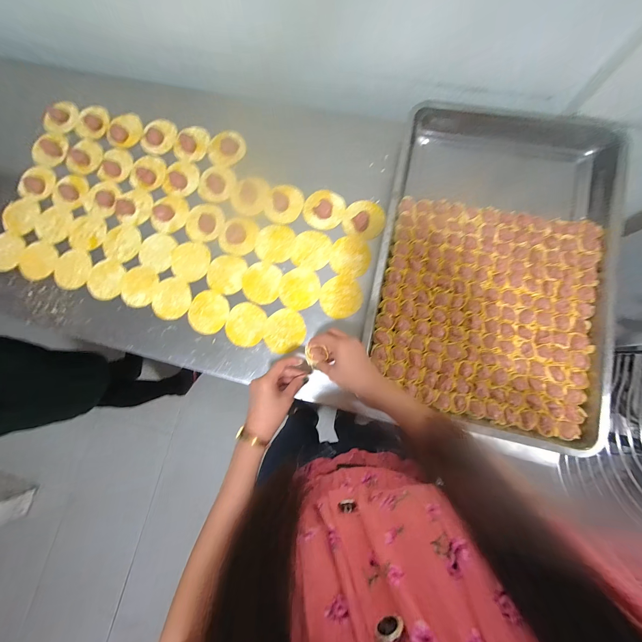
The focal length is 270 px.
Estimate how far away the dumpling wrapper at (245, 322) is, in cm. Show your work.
Endpoints: (245, 301), (245, 347)
Physical span ≈ 9.1 cm
Apparent span = 347 - 301 = 46 px
Depth = focal length * physical span / apparent span = 270 * 9.1 / 46 = 53.4 cm
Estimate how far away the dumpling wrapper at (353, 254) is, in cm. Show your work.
Endpoints: (329, 257), (371, 257)
Physical span ≈ 8.4 cm
Apparent span = 371 - 329 = 42 px
Depth = focal length * physical span / apparent span = 270 * 8.4 / 42 = 54.0 cm
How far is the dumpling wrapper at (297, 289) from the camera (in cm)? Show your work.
Endpoints: (299, 267), (299, 311)
Physical span ≈ 8.8 cm
Apparent span = 311 - 267 = 44 px
Depth = focal length * physical span / apparent span = 270 * 8.8 / 44 = 54.0 cm
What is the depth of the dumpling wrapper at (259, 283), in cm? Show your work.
Endpoints: (262, 262), (262, 305)
Physical span ≈ 8.8 cm
Apparent span = 305 - 262 = 43 px
Depth = focal length * physical span / apparent span = 270 * 8.8 / 43 = 55.3 cm
